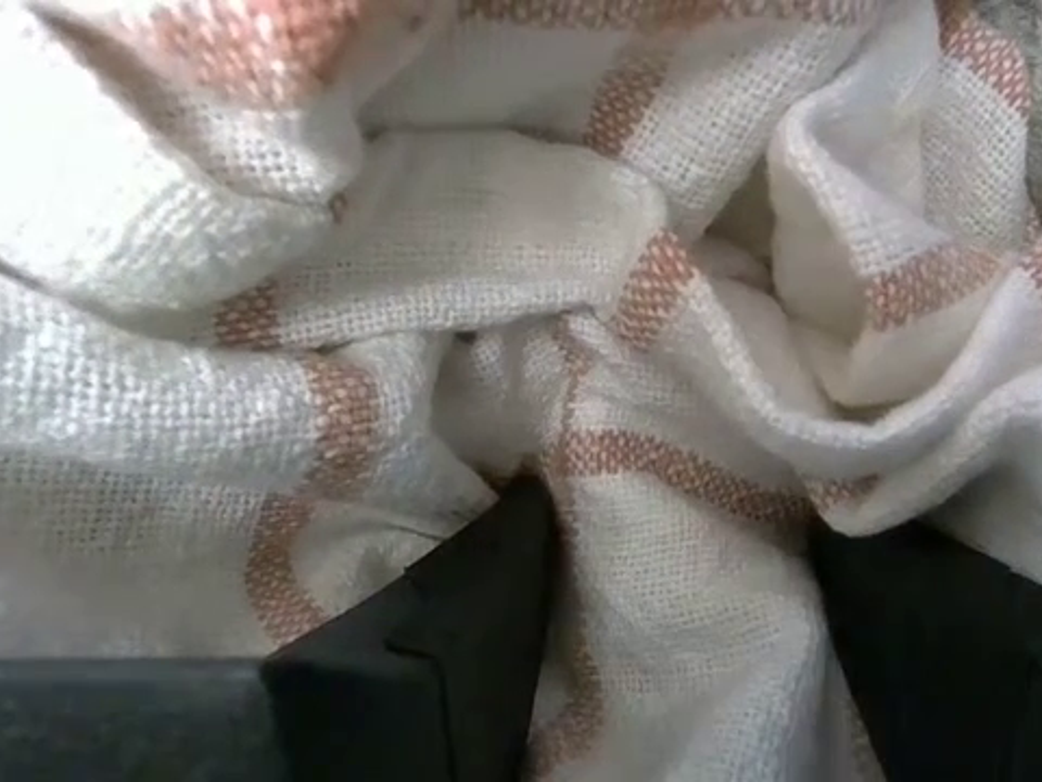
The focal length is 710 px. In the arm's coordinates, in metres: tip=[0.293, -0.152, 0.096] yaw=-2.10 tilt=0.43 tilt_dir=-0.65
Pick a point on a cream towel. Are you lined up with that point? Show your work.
Cream towel: pixel (630, 326)
Going straight down, the gripper lands at: (679, 519)
Error right in the picture ~ -0.010 m
Error up in the picture ~ 0.025 m
Picture right, in the arm's axes = (cos(yaw), sin(yaw)) = (cos(-2.10), sin(-2.10)) = (-0.505, -0.863)
Picture up, in the arm's axes = (-sin(yaw), cos(yaw)) = (0.863, -0.505)
Move = error right * picture right + error up * picture up = -0.010 * (-0.505, -0.863) + 0.025 * (0.863, -0.505) = (0.027, -0.004) m
Target = tip + move = (0.293, -0.152) + (0.027, -0.004) = (0.320, -0.156) m
Distance to move = sqrt(0.027**2 + (-0.004)**2) = 0.027 m
Lined up (within 0.02 m)? 0.027 >= 0.02, so no
